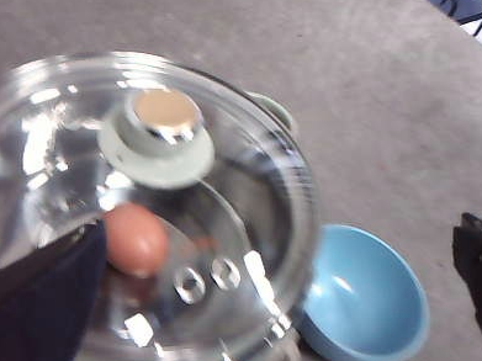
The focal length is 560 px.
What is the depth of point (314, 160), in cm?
64.4
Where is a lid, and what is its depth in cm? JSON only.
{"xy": [70, 138], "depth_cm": 40.7}
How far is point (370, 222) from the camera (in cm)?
59.9
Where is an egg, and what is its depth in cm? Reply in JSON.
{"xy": [137, 237], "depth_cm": 40.3}
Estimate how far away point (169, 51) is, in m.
0.702
